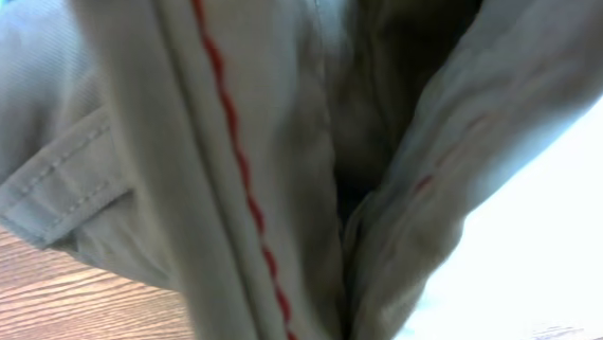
Operator: Tell me how far into the scene the surface at [179, 316] sits, measured from the camera. Roughly is fine. Reply in plain English.
Robot: About 304mm.
Operator: What's the range from the camera to the surface at [58, 306]? Roughly is fine. Reply in plain English.
Robot: 310mm from the camera.
Operator: In this picture, how far from the camera is the surface at [5, 286]? Roughly is fine. Reply in plain English.
Robot: It's about 307mm away.
Operator: Compute the depth of the surface at [1, 266] in camera coordinates. Roughly is fine. Reply in plain English.
Robot: 301mm from the camera.
Operator: Find the real distance, not the image one, between the surface at [5, 286] and the surface at [58, 306]. Roughly is fine. Reply in plain English.
Robot: My estimate is 47mm.
Operator: Judging from the image, how far is the surface at [106, 293] from the surface at [1, 266]? Roughly is fine. Reply in plain English.
Robot: My estimate is 90mm.
Operator: Estimate how far from the lens the surface at [104, 323] is. Roughly is fine. Reply in plain English.
Robot: Looks like 312mm.
Operator: Q: distance between the surface at [104, 323] and the surface at [179, 316]? Roughly is fine. Reply in plain English.
Robot: It comes to 71mm.
